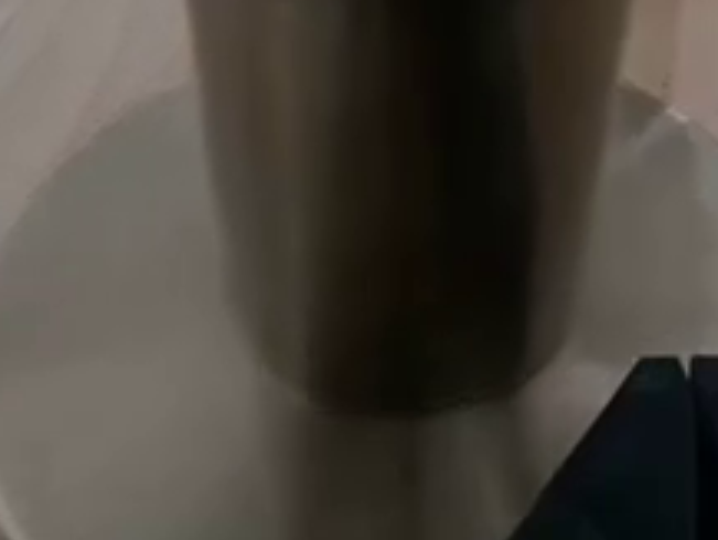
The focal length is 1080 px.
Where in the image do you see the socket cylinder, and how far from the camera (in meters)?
(398, 81), 0.113 meters

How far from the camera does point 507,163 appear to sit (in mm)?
123

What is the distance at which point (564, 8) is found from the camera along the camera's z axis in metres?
0.110

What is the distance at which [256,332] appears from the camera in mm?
158

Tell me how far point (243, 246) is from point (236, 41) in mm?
35

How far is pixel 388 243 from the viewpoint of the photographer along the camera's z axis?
0.130m

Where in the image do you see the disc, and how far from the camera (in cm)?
[150,445], 15.6 cm

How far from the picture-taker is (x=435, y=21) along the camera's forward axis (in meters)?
0.107

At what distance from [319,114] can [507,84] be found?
2.1 centimetres

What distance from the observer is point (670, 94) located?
215 millimetres

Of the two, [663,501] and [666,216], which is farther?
[666,216]

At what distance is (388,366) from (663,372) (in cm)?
5.5

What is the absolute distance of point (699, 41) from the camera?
0.746 feet

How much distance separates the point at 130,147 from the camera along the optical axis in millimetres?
201

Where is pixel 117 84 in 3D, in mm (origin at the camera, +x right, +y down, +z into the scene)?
(-46, -37, 224)

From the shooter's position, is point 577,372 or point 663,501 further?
point 577,372

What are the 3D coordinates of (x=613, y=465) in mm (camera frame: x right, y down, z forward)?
(19, 14, 77)

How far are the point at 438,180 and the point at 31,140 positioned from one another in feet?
0.378
